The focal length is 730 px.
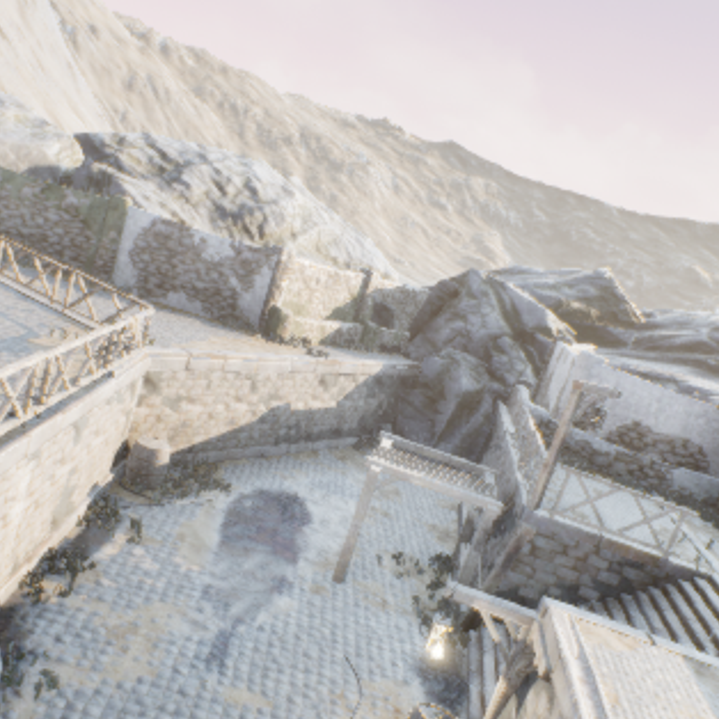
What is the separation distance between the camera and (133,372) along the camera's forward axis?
17.1 metres

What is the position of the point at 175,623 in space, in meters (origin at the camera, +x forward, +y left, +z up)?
(13.28, 3.42, -4.94)

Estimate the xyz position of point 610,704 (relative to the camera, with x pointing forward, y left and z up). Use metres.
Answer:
(8.80, -3.09, -4.27)

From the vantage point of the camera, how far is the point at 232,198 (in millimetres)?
35221

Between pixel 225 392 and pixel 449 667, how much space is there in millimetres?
10477

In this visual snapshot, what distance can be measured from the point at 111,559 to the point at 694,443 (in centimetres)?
1662

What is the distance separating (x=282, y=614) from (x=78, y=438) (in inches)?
214

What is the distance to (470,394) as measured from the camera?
29.5 meters

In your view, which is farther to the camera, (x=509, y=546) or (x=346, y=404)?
(x=346, y=404)

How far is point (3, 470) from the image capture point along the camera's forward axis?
10507 millimetres

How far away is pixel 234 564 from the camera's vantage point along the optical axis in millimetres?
16226

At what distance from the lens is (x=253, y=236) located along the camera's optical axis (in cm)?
3371

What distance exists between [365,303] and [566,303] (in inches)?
439

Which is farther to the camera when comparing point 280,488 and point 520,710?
point 280,488

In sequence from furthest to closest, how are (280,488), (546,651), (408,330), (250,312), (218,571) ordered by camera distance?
(408,330), (250,312), (280,488), (218,571), (546,651)

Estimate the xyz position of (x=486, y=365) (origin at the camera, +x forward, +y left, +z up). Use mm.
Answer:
(30657, -5298, -348)

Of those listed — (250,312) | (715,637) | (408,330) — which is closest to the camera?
(715,637)

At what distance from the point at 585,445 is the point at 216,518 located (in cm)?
1123

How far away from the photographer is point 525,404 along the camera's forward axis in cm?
2439

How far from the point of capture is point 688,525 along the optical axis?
62.1 ft

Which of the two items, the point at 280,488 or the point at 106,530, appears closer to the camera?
the point at 106,530

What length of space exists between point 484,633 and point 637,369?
701 inches

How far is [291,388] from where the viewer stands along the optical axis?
24.3 m
